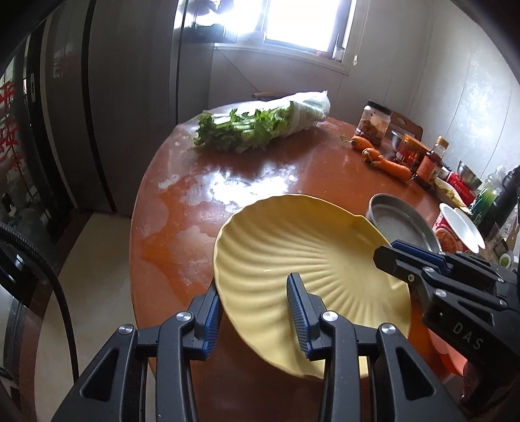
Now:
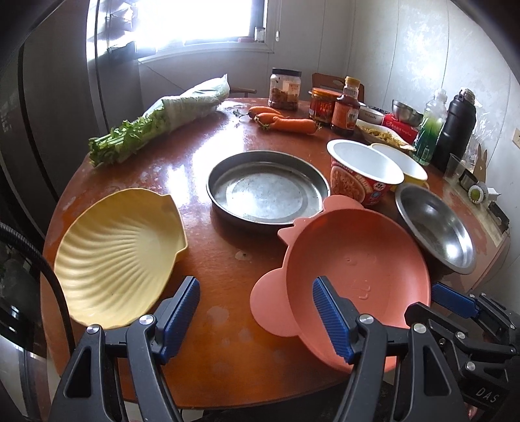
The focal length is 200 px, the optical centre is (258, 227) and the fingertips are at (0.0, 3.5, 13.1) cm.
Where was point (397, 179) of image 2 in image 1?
[475, 249]
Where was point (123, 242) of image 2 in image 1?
[307, 255]
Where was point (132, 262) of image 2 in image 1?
[332, 284]
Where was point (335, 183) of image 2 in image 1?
[438, 241]
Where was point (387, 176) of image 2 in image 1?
[471, 245]
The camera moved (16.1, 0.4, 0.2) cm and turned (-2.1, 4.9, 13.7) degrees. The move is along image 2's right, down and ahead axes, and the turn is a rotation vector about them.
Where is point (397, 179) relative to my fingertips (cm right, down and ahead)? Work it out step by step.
Match in image 1: (475, 249)
Lens distortion: too large to triangulate
Depth ≈ 19.7 cm
Right of the camera ≈ 17.1 cm
Down from the camera ≈ -5.8 cm
Offset = (right, down, depth) - fingertips = (17.1, -5.8, 19.7) - (0.0, 3.5, 13.1) = (17.1, -9.3, 6.6) cm
Between the fingers? no
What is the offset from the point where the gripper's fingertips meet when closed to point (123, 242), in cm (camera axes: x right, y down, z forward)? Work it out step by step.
Match in image 1: (307, 255)
Lens distortion: too large to triangulate
Depth ≈ 16.3 cm
Right of the camera ≈ -13.3 cm
Down from the camera ≈ 1.6 cm
Offset = (right, down, depth) - fingertips = (-13.3, 1.6, 16.3) - (0.0, 3.5, 13.1) = (-13.3, -1.9, 3.2) cm
Between the fingers? no
